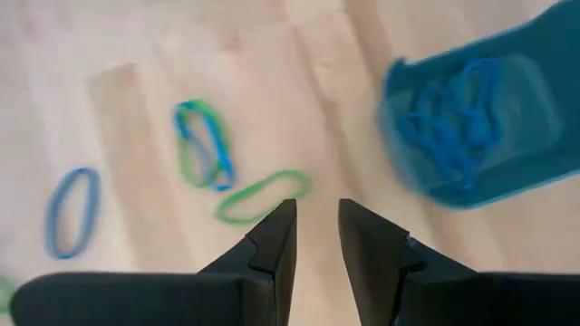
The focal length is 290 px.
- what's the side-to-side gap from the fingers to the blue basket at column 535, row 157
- 17.3cm to the right
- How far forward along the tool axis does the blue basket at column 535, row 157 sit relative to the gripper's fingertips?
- Roughly 11.2cm
